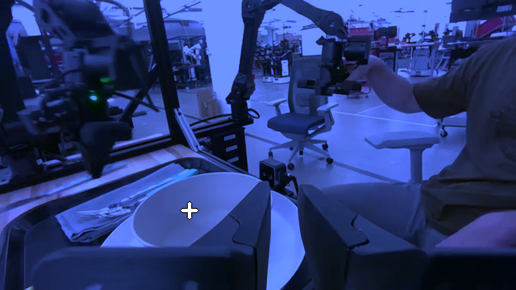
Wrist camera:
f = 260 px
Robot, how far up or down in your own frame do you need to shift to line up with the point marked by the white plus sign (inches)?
down 7 inches

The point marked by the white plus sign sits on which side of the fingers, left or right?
left

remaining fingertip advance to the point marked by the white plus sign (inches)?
9 inches

